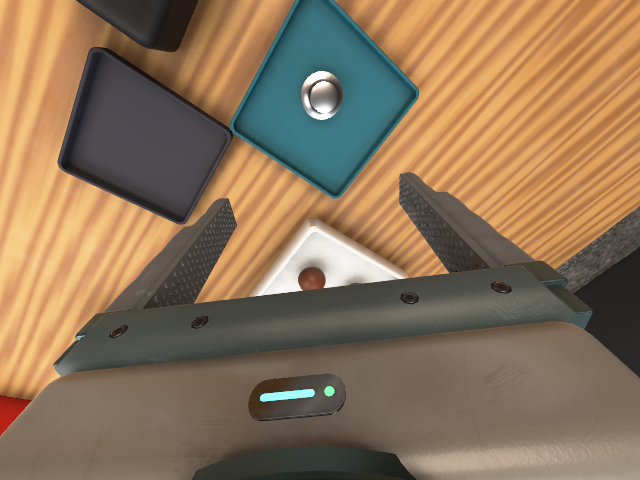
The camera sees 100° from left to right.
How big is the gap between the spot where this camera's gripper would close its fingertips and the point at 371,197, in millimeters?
199

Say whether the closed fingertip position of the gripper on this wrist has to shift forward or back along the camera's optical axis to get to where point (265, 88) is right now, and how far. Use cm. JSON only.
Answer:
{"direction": "forward", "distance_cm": 8.7}

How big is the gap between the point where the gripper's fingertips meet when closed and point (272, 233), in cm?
20.1

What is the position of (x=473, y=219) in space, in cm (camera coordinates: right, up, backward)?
(7.1, 0.9, -12.4)

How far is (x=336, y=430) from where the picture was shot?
0.046 meters

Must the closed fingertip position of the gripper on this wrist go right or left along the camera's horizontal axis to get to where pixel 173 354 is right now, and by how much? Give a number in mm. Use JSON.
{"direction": "left", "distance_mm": 33}

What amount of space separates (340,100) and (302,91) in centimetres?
4.4

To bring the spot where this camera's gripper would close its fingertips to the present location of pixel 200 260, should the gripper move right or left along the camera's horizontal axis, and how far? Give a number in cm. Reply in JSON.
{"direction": "left", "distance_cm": 6.3}

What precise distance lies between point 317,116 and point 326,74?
0.043 metres

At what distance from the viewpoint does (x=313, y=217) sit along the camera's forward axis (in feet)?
1.256

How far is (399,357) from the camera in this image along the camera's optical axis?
0.057 meters

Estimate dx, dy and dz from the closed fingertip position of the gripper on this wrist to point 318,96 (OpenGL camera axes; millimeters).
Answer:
(2, 123, -79)

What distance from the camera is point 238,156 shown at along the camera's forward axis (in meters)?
0.331

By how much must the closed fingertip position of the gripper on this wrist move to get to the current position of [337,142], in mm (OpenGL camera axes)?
(26, 92, -129)

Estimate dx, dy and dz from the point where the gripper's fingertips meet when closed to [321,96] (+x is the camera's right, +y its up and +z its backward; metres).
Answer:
(0.006, 0.123, -0.079)

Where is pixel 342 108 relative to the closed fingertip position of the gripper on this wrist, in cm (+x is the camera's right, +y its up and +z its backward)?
(3.1, 12.4, -10.9)

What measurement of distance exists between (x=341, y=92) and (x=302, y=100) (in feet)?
0.147

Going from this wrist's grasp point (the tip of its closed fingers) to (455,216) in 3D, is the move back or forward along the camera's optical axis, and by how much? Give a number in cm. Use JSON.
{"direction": "back", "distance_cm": 7.8}

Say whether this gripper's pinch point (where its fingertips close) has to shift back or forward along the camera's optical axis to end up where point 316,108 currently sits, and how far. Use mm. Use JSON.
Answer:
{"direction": "forward", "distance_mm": 85}

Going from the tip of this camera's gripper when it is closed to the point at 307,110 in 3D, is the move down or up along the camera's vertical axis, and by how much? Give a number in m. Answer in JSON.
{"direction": "up", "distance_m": 0.118}
